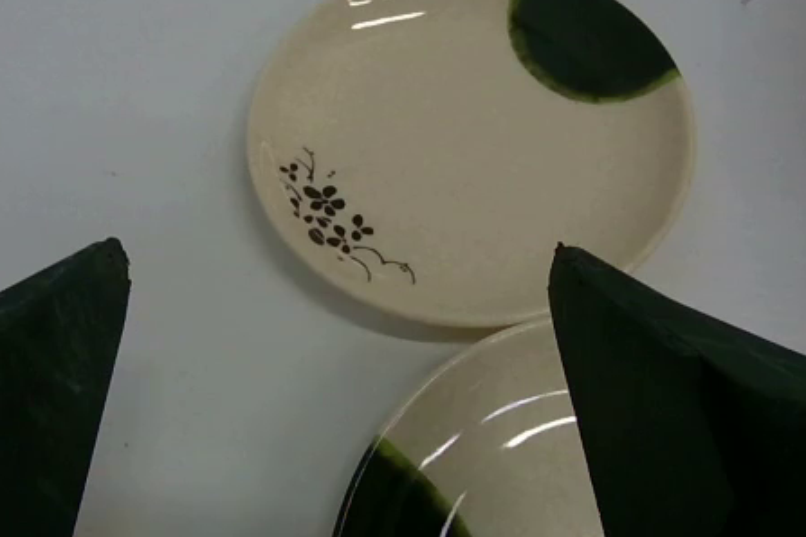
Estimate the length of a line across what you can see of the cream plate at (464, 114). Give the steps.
Physical size ≈ 15.1 cm
Edge pixels: (284, 237), (657, 39)
Size in pixels = sqrt((657 - 284)^2 + (237 - 39)^2) = 422 px
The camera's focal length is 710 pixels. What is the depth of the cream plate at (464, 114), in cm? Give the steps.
Depth = focal length * physical size / size in pixels = 710 * 15.1 / 422 = 25.4 cm
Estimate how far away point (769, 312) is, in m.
0.217
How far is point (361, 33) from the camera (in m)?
0.289
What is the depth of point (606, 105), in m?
0.259
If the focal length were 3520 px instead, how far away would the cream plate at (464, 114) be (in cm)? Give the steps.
Depth = focal length * physical size / size in pixels = 3520 * 15.1 / 422 = 126.0 cm
